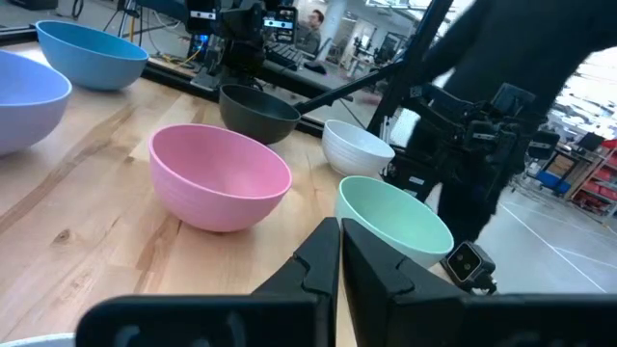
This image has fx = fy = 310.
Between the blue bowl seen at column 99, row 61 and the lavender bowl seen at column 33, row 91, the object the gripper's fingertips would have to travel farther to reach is the blue bowl.
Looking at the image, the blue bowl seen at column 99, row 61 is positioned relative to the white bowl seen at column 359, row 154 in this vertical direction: up.
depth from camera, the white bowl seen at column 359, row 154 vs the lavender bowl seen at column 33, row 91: farther
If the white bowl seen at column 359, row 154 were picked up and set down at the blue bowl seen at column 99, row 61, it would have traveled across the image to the left.
